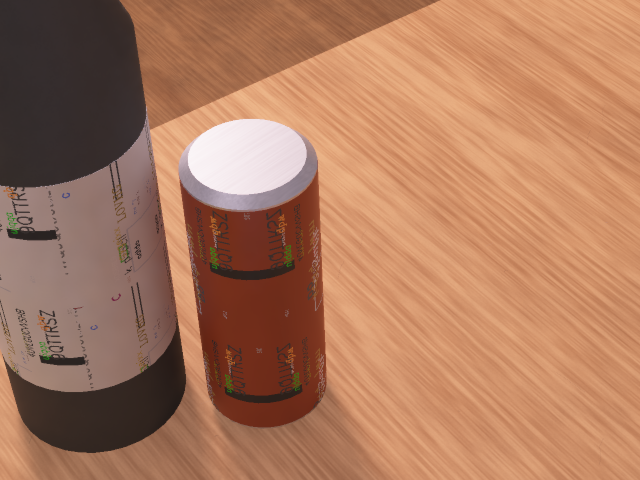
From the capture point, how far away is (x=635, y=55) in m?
0.773

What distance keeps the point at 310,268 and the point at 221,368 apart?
0.064 m

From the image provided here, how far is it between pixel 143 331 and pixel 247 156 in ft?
0.291

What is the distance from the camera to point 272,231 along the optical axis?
0.498m

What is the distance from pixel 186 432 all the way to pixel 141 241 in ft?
0.349

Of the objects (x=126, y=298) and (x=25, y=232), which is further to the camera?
(x=126, y=298)

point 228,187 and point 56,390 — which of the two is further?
point 56,390

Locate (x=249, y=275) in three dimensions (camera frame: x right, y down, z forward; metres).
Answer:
(-0.027, 0.014, 0.512)

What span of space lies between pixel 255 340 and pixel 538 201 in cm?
20.9

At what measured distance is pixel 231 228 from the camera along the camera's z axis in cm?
49.6

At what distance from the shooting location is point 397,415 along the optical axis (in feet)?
1.913

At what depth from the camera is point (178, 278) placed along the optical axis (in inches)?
25.57

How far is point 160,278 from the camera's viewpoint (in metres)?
0.538

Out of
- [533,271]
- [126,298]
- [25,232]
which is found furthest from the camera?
[533,271]

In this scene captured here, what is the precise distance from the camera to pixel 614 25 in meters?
0.796

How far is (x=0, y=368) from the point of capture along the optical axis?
0.610 metres

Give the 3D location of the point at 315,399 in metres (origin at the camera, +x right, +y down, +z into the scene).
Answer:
(-0.002, 0.069, 0.579)

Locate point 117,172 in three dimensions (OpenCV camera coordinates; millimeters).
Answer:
(-73, -24, 484)

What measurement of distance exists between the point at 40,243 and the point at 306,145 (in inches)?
4.17

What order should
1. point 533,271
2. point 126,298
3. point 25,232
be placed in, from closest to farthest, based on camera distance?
point 25,232, point 126,298, point 533,271

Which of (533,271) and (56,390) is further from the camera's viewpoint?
(533,271)

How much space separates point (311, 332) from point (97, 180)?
0.392 ft

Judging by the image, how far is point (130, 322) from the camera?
531mm
